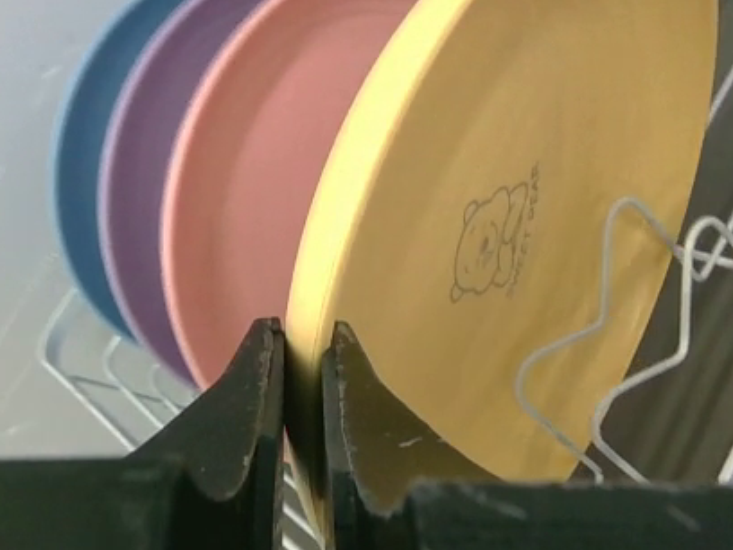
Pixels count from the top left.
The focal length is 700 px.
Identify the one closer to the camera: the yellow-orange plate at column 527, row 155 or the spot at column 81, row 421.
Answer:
The yellow-orange plate at column 527, row 155 is closest.
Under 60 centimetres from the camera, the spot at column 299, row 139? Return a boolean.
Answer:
true
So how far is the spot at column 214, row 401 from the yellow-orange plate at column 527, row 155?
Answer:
Around 10.8 centimetres.
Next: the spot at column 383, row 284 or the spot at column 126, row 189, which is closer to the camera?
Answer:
The nearer one is the spot at column 383, row 284.
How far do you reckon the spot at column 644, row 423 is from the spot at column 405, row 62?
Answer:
Roughly 21.7 centimetres in a straight line.
